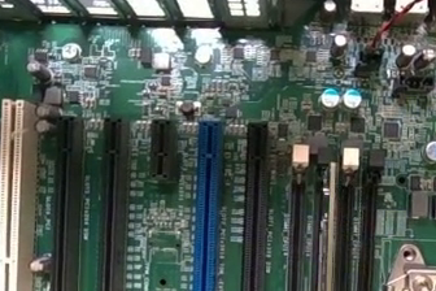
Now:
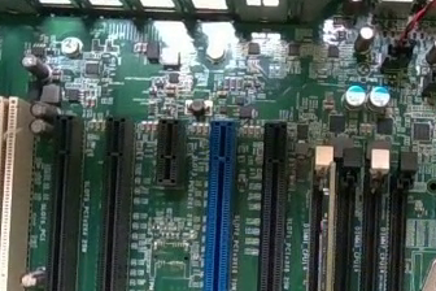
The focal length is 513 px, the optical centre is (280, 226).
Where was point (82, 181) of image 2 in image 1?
[83, 175]
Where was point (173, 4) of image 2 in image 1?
[163, 13]
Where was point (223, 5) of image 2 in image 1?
[210, 14]
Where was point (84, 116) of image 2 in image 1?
[84, 116]
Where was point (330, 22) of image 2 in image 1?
[308, 29]
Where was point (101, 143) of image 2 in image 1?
[100, 141]
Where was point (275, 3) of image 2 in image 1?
[257, 13]
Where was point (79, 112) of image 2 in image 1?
[79, 112]
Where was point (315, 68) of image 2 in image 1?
[295, 71]
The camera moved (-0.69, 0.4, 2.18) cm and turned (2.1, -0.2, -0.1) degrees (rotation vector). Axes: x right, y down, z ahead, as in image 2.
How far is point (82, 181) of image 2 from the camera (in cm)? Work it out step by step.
Match in image 1: (83, 175)
Lens distortion: small
Without the rotation = (83, 175) rotated by (-2.1, 0.2, 0.1) degrees = (86, 194)
Disparity in y = 194 - 181 = 13 px
Pixels from centre = 194 - 226 = -32 px
Depth = (focal length * move down - pixels from centre * move ahead) / disparity = (513 * 0.4 - (-32) * 2.18) / 13 = (205.2 - (-69.76)) / 13 = 274.96 / 13 = 21.2 cm
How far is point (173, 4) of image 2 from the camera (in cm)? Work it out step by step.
Match in image 1: (163, 13)
Lens distortion: small
Without the rotation = (163, 13) rotated by (-2.1, 0.2, 0.1) degrees = (167, 35)
Disparity in y = 35 - 4 = 31 px
Pixels from centre = 35 - 226 = -191 px
Depth = (focal length * move down - pixels from centre * move ahead) / disparity = (513 * 0.4 - (-191) * 2.18) / 31 = (205.2 - (-416.38)) / 31 = 621.58 / 31 = 20.1 cm
